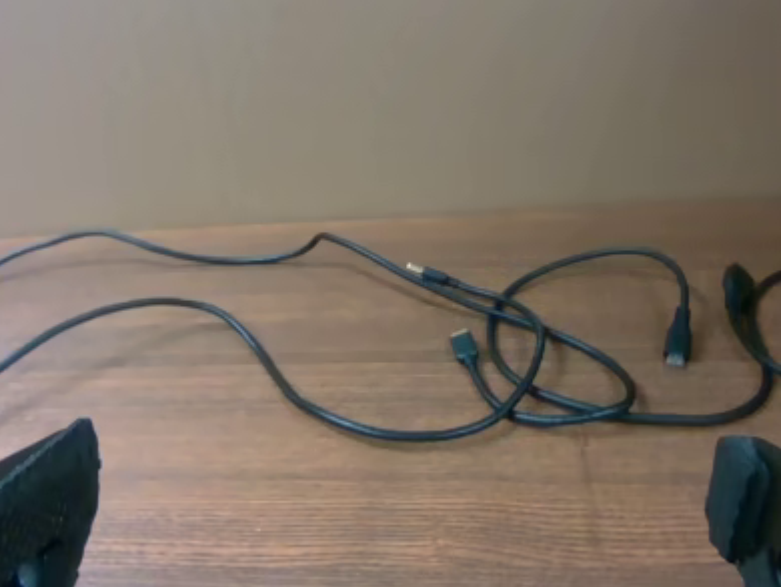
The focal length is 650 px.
From the jaws, how far left or right is the small plug seen at (681,327)? No need to be exact. Answer: Right 17 cm.
Suppose you drive the end effector forward by 20 cm. Would you still come up short of the small plug seen at (681,327)? (yes/no) Answer: Yes.
